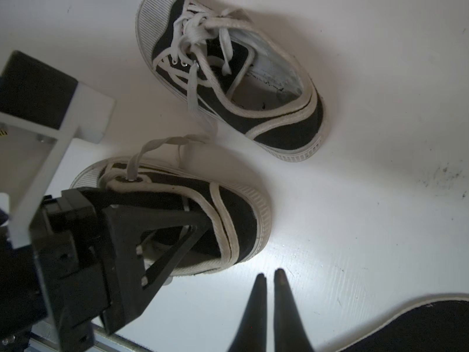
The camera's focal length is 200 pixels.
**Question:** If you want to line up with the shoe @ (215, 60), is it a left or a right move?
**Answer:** left

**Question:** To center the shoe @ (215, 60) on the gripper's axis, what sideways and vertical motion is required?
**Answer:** left: 47mm, then up: 94mm

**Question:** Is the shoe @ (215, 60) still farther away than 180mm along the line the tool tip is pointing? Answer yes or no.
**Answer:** no

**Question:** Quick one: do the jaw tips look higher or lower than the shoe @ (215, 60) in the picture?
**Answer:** lower

